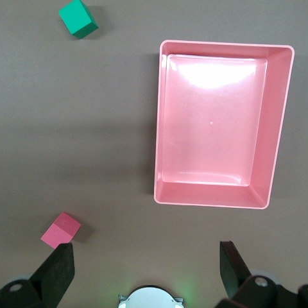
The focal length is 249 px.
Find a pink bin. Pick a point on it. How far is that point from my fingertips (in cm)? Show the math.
Where the fingertips would meet: at (146, 245), depth ≈ 16.4 cm
Pink bin: at (278, 128), depth ≈ 48.5 cm
Ahead = object depth - fingertip depth = 48.5 - 16.4 = 32.1 cm
Right of the fingertips ≈ 23.8 cm
Down from the fingertips ≈ -11.1 cm
Straight-line distance = sqrt(ahead^2 + right^2 + down^2) = sqrt(32.1^2 + 23.8^2 + (-11.1)^2) = 41.5 cm
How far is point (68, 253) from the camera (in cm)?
14.3
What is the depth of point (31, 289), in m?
0.103
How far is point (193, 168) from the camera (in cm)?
60.7
